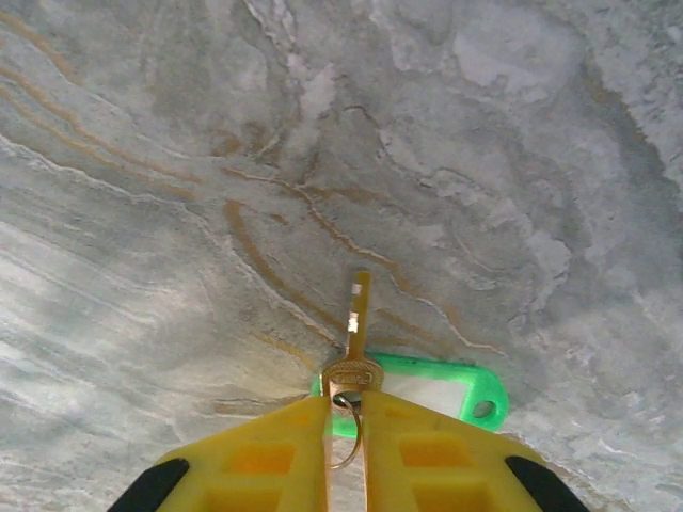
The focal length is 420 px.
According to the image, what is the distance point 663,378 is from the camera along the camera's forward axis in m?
0.106

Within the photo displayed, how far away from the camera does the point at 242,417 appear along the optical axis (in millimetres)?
101

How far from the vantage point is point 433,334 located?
0.317ft

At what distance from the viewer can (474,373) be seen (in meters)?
0.100

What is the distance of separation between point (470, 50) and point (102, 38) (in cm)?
6.5

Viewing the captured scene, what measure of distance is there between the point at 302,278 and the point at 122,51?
53mm

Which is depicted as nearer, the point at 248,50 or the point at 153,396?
the point at 248,50

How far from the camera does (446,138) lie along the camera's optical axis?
3.21 inches

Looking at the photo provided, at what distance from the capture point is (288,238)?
86 millimetres

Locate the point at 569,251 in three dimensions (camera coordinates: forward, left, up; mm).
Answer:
(92, -50, 1)

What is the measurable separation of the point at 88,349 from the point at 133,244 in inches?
1.09

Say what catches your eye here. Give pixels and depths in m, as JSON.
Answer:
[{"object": "green key", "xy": [353, 373], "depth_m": 0.096}]

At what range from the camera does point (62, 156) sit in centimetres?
7.7

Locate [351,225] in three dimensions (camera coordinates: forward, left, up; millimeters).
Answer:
(86, -2, 6)

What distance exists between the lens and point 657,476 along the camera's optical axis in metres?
0.119

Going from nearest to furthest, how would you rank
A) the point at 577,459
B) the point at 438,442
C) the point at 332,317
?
the point at 438,442 < the point at 332,317 < the point at 577,459

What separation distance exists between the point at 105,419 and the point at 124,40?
0.083 meters

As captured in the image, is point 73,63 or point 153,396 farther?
point 153,396
